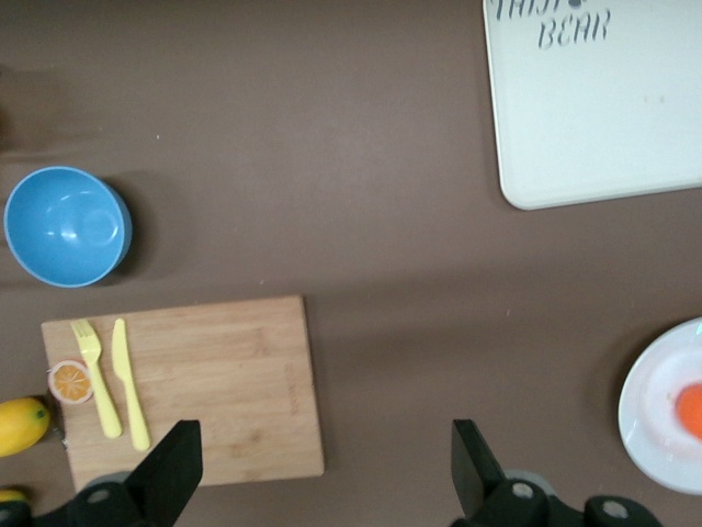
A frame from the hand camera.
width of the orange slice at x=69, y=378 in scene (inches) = 2
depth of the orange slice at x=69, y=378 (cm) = 53
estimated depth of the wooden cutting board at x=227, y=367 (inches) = 21
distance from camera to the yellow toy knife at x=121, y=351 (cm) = 53
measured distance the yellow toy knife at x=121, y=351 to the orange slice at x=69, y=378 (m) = 0.08
